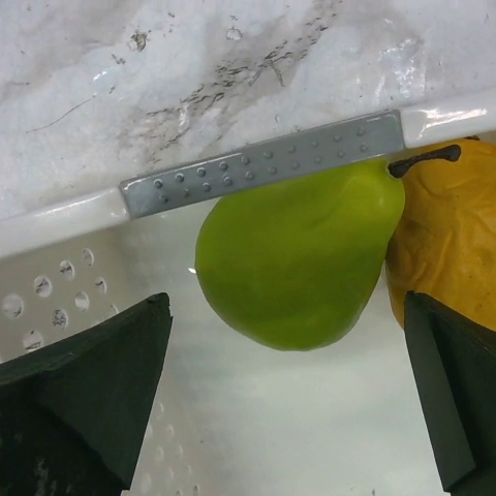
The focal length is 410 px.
> Horizontally in the photo, is the path from the white basket @ (252, 419) to the orange-yellow toy fruit @ (468, 245) to the right or to the left?
Right.
> Is the green pear situated farther than 4 centimetres from the tips of the gripper's fingers, straight-line? True or false?
False.
> To reach where the green pear sits, must the white basket @ (252, 419) move closer to the camera or farther from the camera?
Closer.
> The white basket @ (252, 419) is the goal: which vertical direction on screen gets the orange-yellow toy fruit @ (468, 245) there?
Down.
> in terms of distance from the camera, is the white basket @ (252, 419) farther or closer than the orange-yellow toy fruit @ (468, 245)?
Farther.
